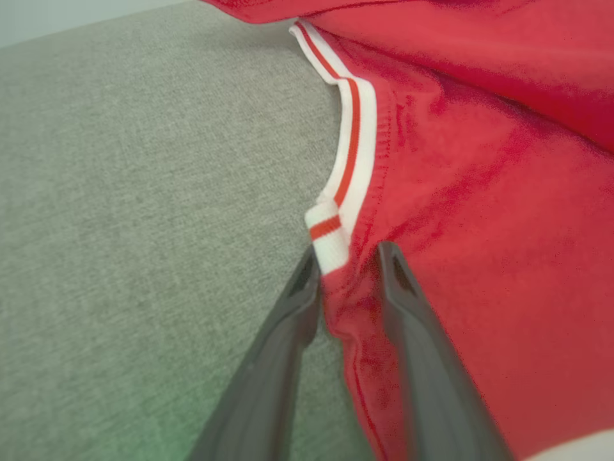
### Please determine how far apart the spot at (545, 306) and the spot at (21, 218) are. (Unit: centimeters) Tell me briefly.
Straight line: 18.2 centimeters.

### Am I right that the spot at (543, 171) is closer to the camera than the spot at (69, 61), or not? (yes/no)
Yes

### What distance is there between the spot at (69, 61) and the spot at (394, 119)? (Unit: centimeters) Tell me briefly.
Roughly 18.0 centimeters.

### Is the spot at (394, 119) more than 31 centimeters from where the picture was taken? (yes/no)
No

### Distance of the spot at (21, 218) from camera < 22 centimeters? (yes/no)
Yes

